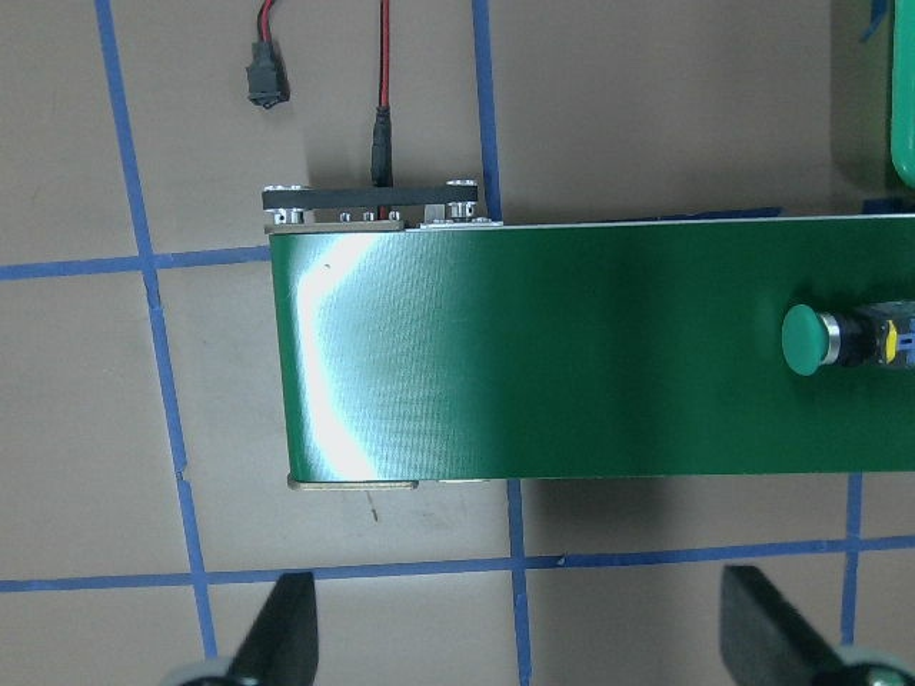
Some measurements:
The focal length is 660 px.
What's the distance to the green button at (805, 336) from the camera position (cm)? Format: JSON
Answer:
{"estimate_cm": 35.4}
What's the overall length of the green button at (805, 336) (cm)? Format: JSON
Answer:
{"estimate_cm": 3.7}
